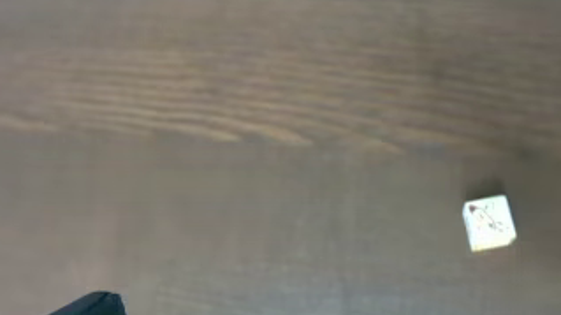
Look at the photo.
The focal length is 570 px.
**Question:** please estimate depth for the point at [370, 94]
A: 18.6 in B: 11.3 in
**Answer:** A

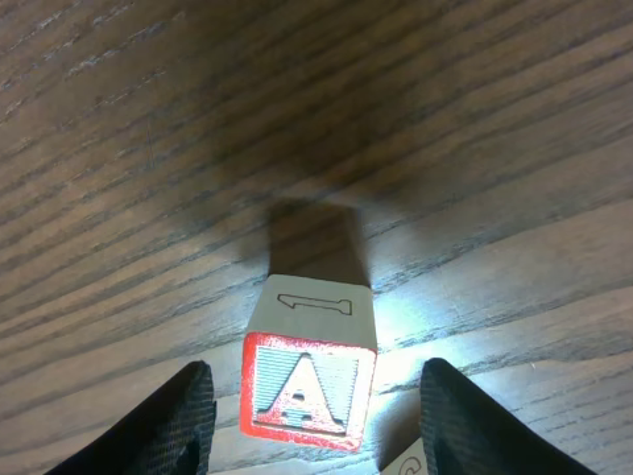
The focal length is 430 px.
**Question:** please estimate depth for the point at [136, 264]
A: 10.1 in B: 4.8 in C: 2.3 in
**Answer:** B

